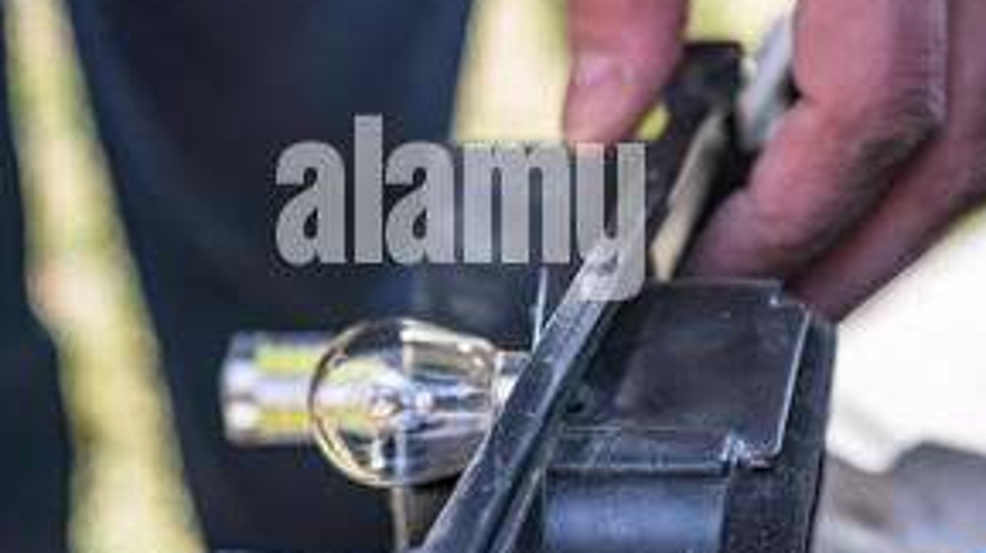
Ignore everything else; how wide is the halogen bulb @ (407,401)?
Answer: 26 mm
